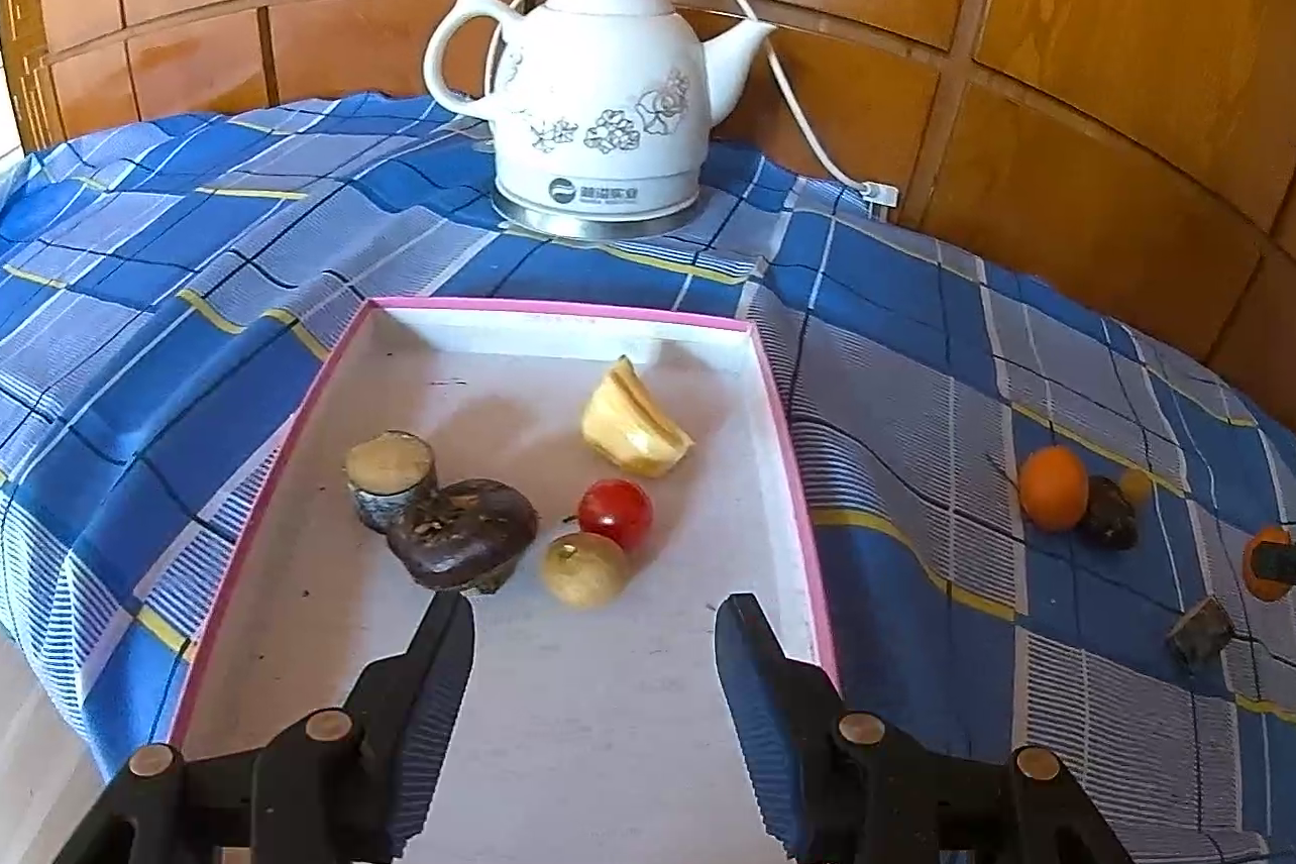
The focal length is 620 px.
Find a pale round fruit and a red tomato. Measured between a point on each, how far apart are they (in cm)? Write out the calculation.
Pale round fruit: at (582, 570), depth ≈ 19.2 cm
Red tomato: at (616, 507), depth ≈ 21.3 cm
Offset across the image ≈ 2.1 cm
Depth offset = 21.3 − 19.2 = 2.1 cm
Total distance = √(offset across the image² + depth offset²) = √(2.1² + 2.1²) = 3.0 cm
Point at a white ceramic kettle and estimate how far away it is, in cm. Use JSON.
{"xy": [605, 101], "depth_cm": 33.1}
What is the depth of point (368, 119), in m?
0.58
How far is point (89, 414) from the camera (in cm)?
24.5
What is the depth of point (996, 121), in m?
0.39
